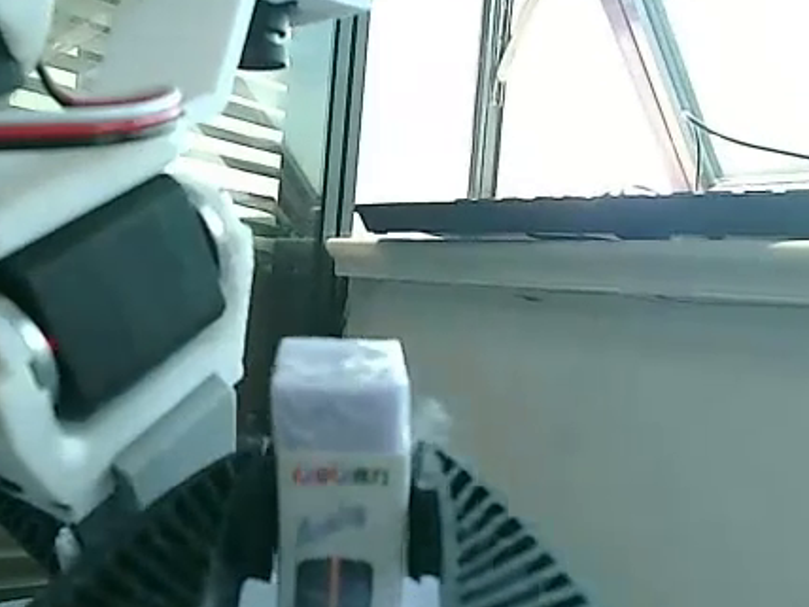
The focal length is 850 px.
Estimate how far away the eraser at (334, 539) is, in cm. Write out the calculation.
Actual span ~ 1.8 cm
Edge pixels: (278, 539), (407, 539)
Span in the image = 407 - 278 = 129 px
Depth = focal length * actual span / span in the image = 850 * 1.8 / 129 = 11.9 cm
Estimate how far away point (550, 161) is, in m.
0.986
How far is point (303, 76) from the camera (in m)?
0.855
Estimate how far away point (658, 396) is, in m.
0.497
